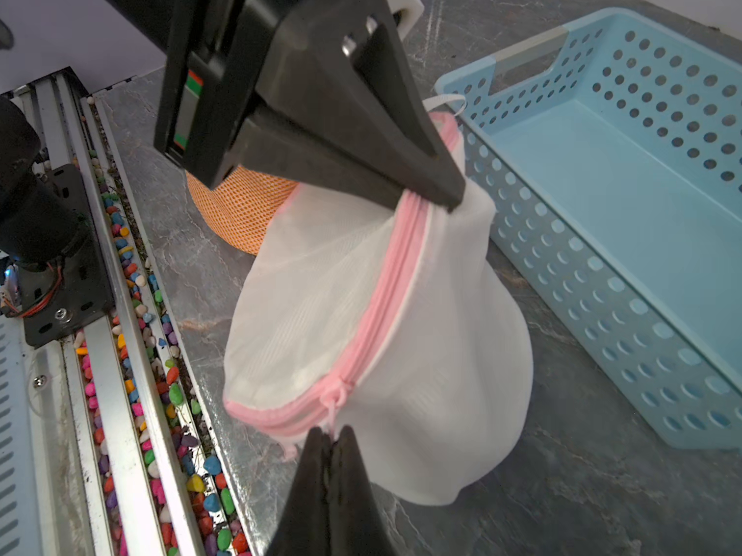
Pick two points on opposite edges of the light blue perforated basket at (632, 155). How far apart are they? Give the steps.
Physical size: about 31.0 cm
Edges: (614, 9), (614, 382)
Size in pixels = 382 - 9 = 373 px
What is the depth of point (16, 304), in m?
0.298
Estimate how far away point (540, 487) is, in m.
0.210
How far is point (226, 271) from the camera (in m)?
0.307
